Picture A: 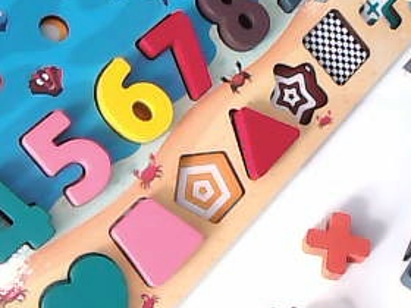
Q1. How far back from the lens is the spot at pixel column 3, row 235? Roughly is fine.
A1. About 281 mm

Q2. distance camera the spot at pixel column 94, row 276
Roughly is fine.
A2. About 284 mm

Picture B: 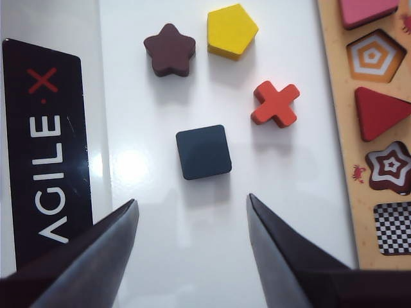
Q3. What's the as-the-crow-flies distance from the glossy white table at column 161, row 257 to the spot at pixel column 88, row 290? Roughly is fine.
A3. About 130 mm

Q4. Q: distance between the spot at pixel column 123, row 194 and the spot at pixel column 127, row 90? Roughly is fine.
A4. About 73 mm

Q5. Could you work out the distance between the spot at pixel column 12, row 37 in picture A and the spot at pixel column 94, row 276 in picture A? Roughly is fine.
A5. About 106 mm

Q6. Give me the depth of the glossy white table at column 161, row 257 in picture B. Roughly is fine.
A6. About 198 mm

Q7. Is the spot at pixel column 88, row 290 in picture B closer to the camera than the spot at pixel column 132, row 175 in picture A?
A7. Yep

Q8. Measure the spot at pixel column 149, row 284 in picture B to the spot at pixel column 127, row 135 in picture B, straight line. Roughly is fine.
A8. About 101 mm

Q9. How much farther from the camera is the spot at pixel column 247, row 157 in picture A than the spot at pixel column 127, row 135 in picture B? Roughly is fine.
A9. 113 mm

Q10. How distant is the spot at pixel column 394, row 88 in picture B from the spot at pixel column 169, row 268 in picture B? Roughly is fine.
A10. About 195 mm

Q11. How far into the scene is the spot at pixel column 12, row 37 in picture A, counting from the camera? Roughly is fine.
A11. About 305 mm

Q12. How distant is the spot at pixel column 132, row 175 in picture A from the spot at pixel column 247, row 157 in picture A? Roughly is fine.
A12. About 53 mm

